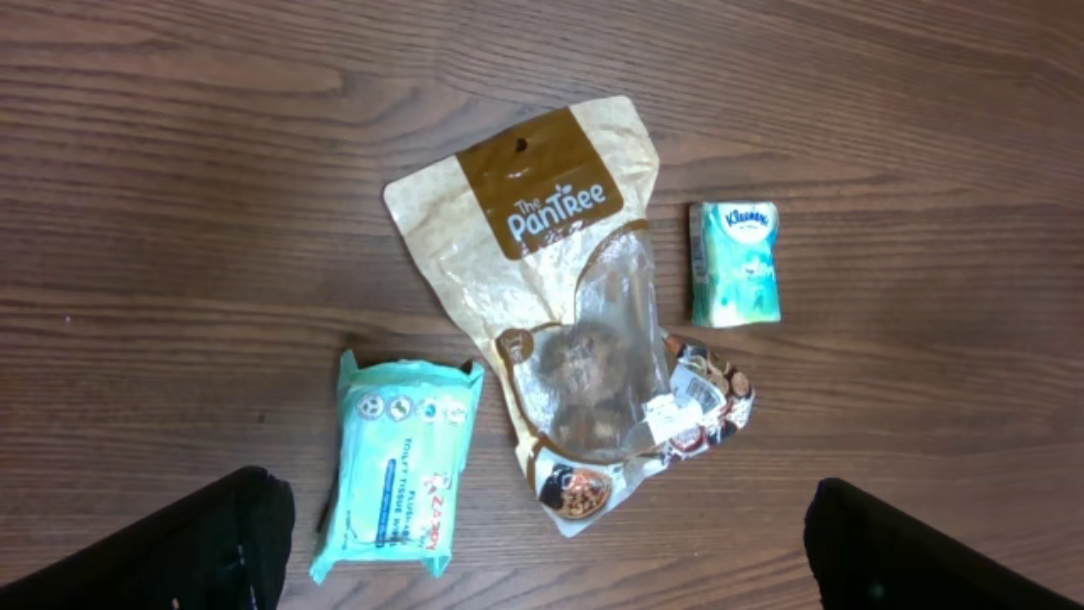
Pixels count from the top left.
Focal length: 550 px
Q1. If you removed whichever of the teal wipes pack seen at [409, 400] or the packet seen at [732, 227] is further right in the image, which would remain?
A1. the teal wipes pack

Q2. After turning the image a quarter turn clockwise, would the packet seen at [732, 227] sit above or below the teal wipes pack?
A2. below

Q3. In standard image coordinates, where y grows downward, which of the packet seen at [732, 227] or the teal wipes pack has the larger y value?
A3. the teal wipes pack

